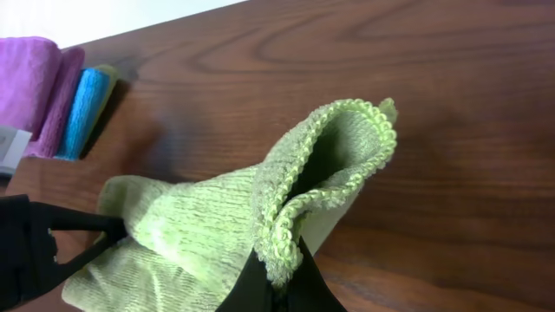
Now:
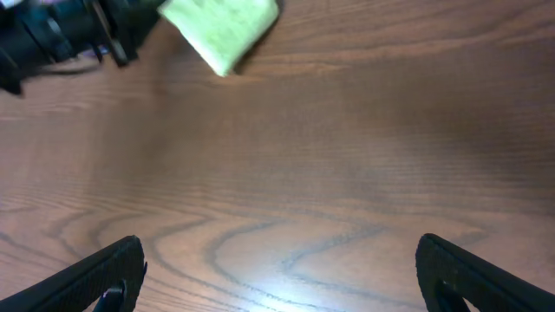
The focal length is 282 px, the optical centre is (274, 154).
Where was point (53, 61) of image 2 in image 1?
moved
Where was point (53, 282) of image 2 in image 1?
on the gripper
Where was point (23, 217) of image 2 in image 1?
out of view
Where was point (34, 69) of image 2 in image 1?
moved
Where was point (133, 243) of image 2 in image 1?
on the gripper
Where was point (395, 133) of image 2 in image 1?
out of view
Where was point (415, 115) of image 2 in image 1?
out of view
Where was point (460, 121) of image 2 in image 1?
out of view
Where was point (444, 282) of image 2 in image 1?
on the gripper
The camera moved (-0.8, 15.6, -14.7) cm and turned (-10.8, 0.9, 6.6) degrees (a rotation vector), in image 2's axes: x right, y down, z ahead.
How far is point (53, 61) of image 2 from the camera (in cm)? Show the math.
Same point in image 1: it moved, so can't triangulate
Depth by eye ≈ 29.0 cm
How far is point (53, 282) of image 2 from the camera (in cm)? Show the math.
Same point in image 1: it moves with the camera, so can't triangulate
Depth by eye ≈ 6.5 cm
